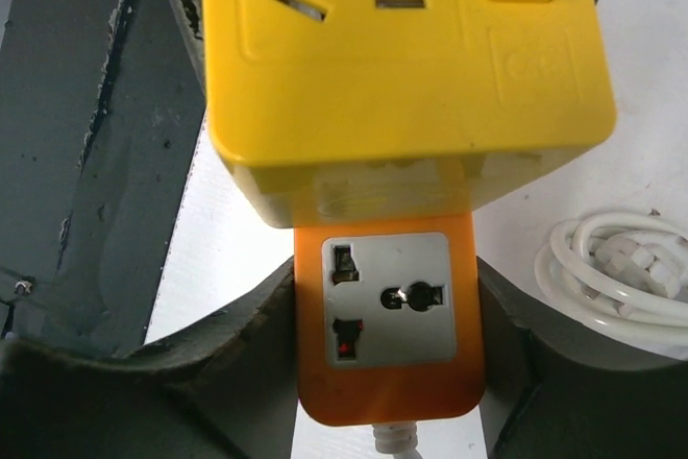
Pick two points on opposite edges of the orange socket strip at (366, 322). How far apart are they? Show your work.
Actual size ≈ 4.8 cm
Edge pixels: (298, 328), (479, 314)
Apparent size = √((479 - 298)² + (328 - 314)²) = 182 px
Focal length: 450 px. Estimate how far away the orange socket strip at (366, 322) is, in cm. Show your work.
Distance from the camera = focal length · actual size / apparent size = 450 · 4.8 / 182 = 11.9 cm
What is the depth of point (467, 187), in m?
0.09
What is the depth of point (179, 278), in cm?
24.6
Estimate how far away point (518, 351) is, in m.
0.09
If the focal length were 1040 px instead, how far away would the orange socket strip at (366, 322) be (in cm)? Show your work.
Distance from the camera = focal length · actual size / apparent size = 1040 · 4.8 / 182 = 27.4 cm
